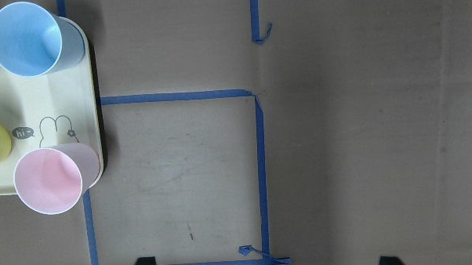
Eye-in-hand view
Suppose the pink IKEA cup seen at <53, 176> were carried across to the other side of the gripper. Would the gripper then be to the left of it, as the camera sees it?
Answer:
yes
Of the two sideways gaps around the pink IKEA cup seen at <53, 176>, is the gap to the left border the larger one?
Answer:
no
